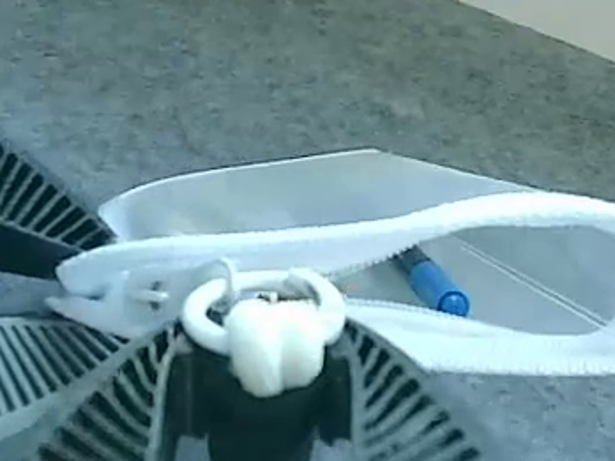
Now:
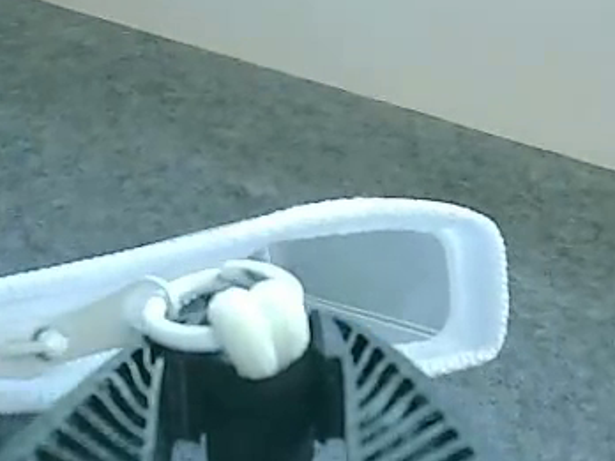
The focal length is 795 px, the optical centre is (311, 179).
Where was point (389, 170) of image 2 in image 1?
[534, 101]
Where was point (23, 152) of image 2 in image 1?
[180, 53]
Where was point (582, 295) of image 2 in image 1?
out of view
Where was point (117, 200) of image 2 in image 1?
[266, 109]
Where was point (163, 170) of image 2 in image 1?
[310, 82]
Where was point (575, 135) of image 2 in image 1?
out of view
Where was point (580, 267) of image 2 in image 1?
out of view
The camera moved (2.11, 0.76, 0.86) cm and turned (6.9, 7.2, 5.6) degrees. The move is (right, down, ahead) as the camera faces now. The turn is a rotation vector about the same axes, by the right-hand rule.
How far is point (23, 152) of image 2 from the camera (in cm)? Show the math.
Same point in image 1: (180, 53)
Lens distortion: small
With the camera's turn undone = (180, 53) rotated by (-6.9, -7.2, -5.6) degrees = (69, 166)
Disparity in x = 69 - 23 = 46 px
Pixels from centre = 69 - 311 = -242 px
Depth = (focal length * move right - pixels from centre * move ahead) / disparity = (795 * 2.11 - (-242) * 0.86) / 46 = (1677.45 - (-208.12)) / 46 = 1885.57 / 46 = 41.0 cm
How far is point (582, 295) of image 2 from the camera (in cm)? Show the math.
Same point in image 1: out of view, so can't triangulate
Depth by eye: about 39.3 cm
